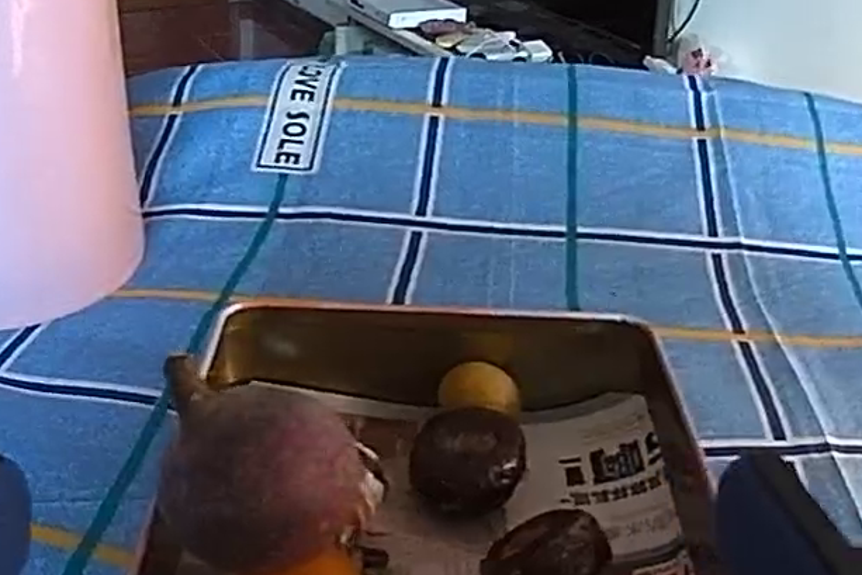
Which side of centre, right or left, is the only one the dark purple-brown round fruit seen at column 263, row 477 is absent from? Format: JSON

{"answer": "right"}

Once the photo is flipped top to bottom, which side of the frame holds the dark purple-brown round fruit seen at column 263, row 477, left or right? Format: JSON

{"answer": "left"}

